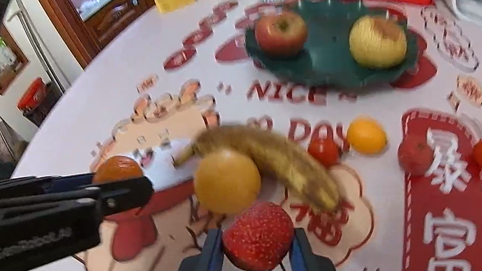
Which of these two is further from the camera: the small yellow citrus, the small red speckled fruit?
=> It would be the small yellow citrus.
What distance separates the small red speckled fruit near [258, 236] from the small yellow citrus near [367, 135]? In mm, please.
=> Somewhere around 146 millimetres.
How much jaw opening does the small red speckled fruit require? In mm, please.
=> About 34 millimetres.
